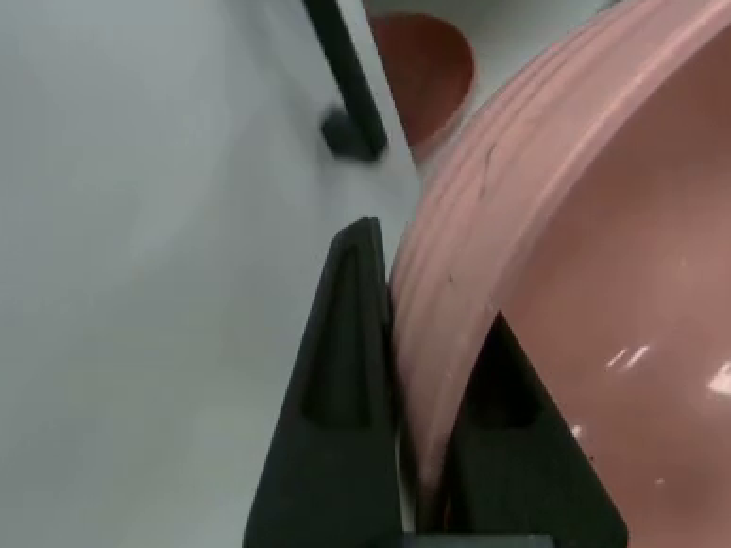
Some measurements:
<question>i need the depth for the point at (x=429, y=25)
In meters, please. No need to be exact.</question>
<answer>0.48m.</answer>
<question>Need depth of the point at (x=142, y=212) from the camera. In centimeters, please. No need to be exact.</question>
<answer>Approximately 16cm.</answer>
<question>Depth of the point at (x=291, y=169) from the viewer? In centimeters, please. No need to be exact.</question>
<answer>That's 21cm.</answer>
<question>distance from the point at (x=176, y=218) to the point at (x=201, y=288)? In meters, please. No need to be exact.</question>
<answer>It's about 0.03m.</answer>
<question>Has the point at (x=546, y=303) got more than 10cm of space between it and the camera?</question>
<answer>Yes</answer>
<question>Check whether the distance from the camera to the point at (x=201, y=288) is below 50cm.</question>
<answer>Yes</answer>
